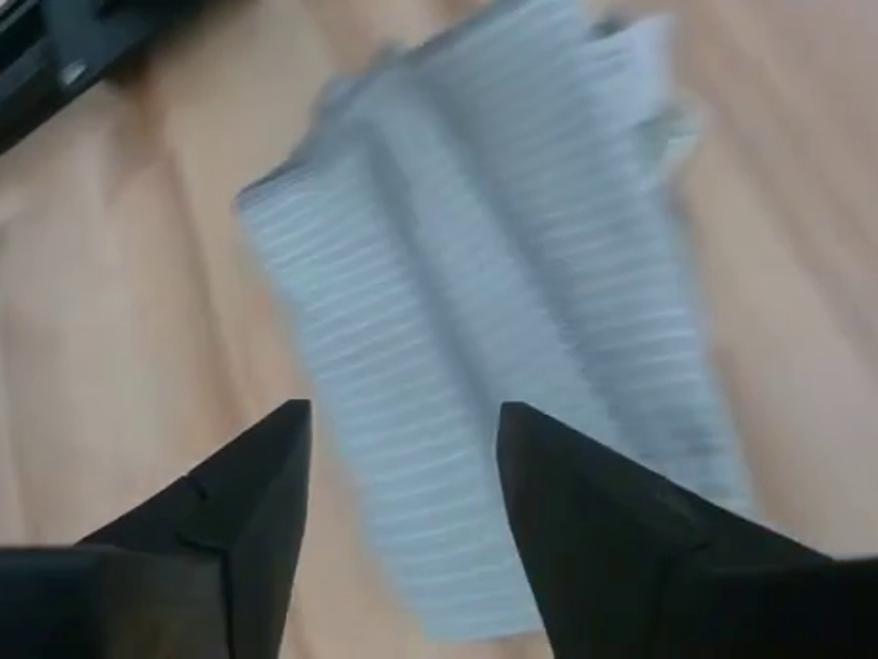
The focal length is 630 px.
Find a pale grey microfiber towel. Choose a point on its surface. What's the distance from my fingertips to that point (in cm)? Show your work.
Where the fingertips would meet: at (417, 427), depth ≈ 10.9 cm
Pale grey microfiber towel: at (462, 228), depth ≈ 22.8 cm
Ahead = object depth - fingertip depth = 22.8 - 10.9 = 11.9 cm
Right of the fingertips ≈ 2.8 cm
Down from the fingertips ≈ -5.2 cm
Straight-line distance = sqrt(ahead^2 + right^2 + down^2) = sqrt(11.9^2 + 2.8^2 + (-5.2)^2) = 13.3 cm
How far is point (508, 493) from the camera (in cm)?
10.2
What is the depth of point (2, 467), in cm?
32.0
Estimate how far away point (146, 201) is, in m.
0.311
